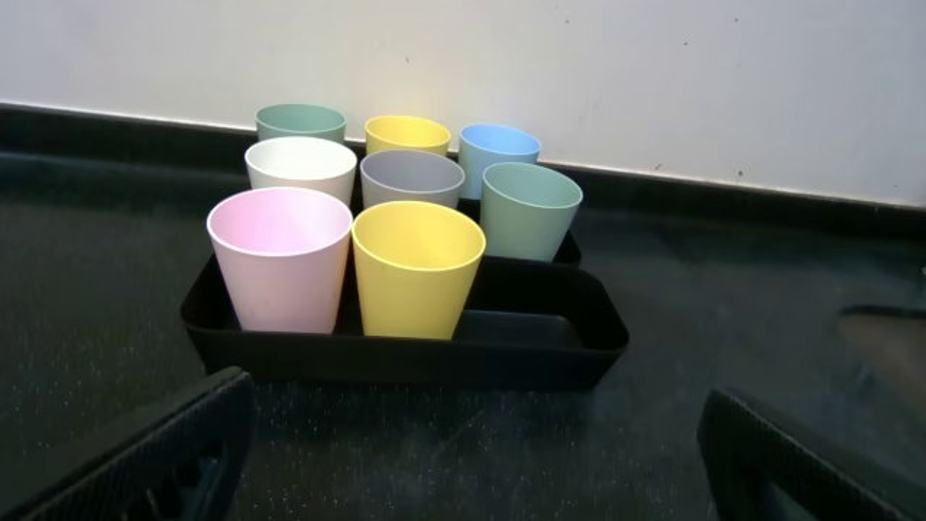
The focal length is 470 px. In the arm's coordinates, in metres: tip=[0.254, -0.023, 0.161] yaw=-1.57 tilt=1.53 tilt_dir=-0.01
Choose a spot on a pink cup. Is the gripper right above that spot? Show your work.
Pink cup: pixel (282, 261)
Spot straight below the gripper: below the picture
Offset right in the picture ≈ -0.086 m
Offset up in the picture ≈ 0.131 m
Picture right, in the arm's axes = (cos(yaw), sin(yaw)) = (cos(-1.57), sin(-1.57)) = (0.001, -1.000)
Picture up, in the arm's axes = (-sin(yaw), cos(yaw)) = (1.000, 0.001)
Move = offset right · picture right + offset up · picture up = -0.086 · (0.001, -1.000) + 0.131 · (1.000, 0.001) = (0.131, 0.086) m
New position = tip + move = (0.254, -0.023) + (0.131, 0.086) = (0.385, 0.063) m
Length of the move = √(0.131² + 0.086²) = 0.157 m
Lined up (within 0.02 m)? 0.157 ≥ 0.02, so no
